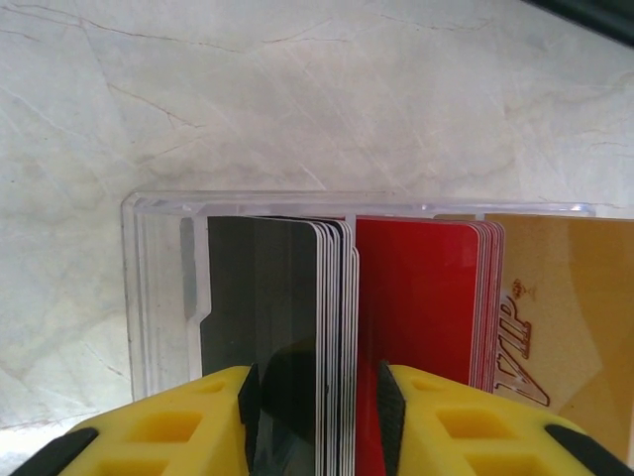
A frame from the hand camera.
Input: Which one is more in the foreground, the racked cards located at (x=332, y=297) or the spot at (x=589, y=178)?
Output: The racked cards located at (x=332, y=297).
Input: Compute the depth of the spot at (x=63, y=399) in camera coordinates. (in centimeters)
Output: 11.8 cm.
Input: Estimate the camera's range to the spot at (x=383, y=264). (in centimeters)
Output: 8.9 cm.
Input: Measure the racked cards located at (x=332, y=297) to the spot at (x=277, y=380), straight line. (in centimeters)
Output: 2.2 cm.
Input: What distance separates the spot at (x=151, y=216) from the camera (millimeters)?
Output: 121 mm.
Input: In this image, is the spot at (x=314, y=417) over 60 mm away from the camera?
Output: Yes.
